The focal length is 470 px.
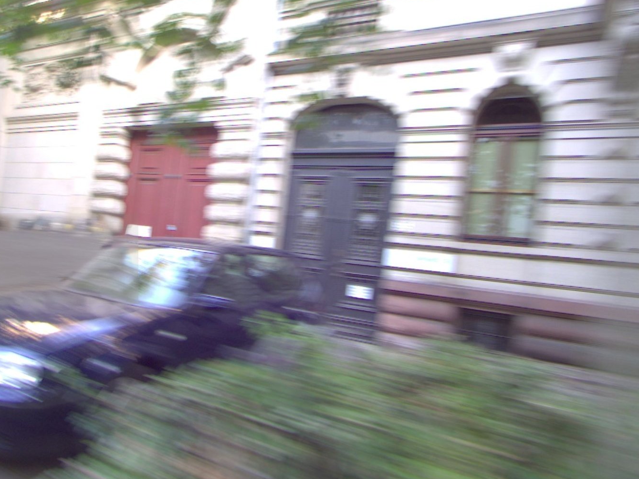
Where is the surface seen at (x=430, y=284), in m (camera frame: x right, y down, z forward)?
(1.68, 0.67, 7.44)

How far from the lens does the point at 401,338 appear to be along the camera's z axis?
7.51 metres

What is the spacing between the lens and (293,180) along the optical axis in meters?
8.97

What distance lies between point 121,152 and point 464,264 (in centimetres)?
778

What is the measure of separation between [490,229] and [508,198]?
0.52m

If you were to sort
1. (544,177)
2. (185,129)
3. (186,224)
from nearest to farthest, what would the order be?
(185,129) → (544,177) → (186,224)

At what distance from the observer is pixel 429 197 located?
25.1 ft

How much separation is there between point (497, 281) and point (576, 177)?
1690 mm

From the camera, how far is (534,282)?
6982mm

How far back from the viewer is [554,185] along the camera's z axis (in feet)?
22.9

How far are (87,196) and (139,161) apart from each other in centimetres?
149

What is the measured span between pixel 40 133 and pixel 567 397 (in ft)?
41.3

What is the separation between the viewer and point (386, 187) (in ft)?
27.0

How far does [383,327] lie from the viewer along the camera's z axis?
7.61m

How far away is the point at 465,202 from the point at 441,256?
977 mm

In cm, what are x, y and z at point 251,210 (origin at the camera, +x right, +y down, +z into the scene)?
(-128, -51, 874)

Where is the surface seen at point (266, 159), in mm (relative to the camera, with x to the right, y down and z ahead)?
(-1019, -1445, 8888)

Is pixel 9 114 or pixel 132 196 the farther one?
pixel 9 114

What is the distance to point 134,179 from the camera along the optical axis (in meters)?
10.7

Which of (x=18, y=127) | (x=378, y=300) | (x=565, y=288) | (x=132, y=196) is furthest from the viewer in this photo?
(x=18, y=127)

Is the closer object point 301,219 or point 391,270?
point 391,270

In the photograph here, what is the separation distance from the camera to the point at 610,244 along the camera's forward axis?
659cm

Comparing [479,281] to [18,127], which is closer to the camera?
[479,281]
